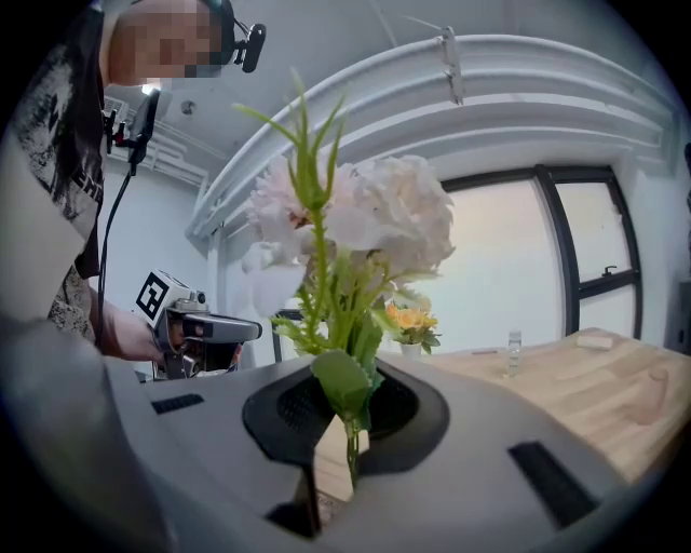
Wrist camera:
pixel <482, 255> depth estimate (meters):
0.884
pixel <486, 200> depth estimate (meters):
0.870
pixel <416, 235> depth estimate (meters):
0.081
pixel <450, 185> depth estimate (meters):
0.951
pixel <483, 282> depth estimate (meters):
0.872
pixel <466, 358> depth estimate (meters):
0.578
